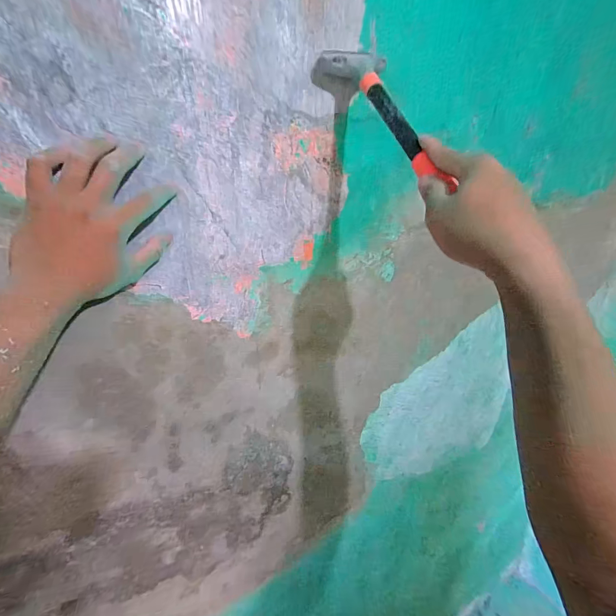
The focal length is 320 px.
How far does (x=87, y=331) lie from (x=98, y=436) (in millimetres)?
135

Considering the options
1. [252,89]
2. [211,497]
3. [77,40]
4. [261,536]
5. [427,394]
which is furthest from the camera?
[427,394]

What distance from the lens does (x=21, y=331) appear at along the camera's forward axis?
0.852 ft

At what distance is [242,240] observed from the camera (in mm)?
417

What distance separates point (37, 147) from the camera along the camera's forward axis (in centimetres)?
28.9

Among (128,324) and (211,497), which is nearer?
(128,324)

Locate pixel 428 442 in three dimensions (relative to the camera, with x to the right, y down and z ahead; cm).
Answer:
(30.3, 33.8, 81.5)

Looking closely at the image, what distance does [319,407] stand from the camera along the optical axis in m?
0.572

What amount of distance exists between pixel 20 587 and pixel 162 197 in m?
0.497

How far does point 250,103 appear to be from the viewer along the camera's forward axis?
0.373 m

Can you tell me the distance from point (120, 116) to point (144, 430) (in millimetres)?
361

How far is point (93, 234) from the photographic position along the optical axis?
0.292 metres

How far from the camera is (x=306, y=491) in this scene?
0.618 meters

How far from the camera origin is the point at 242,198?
15.80 inches

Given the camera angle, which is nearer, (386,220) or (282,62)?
(282,62)

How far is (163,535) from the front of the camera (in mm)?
476

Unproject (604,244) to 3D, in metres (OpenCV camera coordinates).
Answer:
(0.980, -0.209, 1.069)

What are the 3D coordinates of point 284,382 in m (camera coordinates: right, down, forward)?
(-0.038, 0.118, 0.517)

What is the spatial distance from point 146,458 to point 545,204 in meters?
0.994

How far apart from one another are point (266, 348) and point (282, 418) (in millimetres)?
135

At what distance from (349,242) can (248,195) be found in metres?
0.176

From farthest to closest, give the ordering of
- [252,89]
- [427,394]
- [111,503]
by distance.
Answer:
[427,394] → [111,503] → [252,89]
